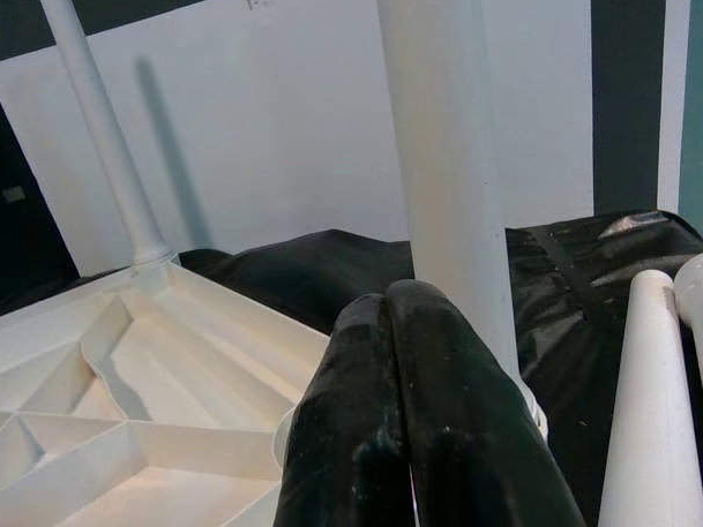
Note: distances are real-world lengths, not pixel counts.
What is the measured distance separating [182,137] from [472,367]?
69.5cm

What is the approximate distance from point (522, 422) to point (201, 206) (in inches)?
27.92

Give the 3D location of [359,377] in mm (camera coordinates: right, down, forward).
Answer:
(1, 16, 66)

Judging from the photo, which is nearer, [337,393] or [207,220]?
[337,393]

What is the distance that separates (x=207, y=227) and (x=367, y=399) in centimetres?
70.6

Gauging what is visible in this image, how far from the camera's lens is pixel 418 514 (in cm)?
6.3

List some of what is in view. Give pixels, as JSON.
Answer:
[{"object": "upright leg", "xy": [445, 156]}]

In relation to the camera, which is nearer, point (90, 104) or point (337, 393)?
point (337, 393)

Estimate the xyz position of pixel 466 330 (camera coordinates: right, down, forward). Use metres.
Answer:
(0.018, 0.010, 0.072)

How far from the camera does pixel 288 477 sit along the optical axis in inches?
2.43

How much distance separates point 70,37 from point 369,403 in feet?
1.826

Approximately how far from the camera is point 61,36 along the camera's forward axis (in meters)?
0.468

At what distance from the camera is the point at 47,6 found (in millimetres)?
457

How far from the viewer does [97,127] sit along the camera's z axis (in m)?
0.493

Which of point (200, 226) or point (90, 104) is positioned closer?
point (90, 104)

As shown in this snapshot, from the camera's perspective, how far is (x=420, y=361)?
0.066 metres

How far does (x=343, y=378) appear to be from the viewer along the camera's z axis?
66mm

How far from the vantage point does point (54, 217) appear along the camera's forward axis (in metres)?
0.785
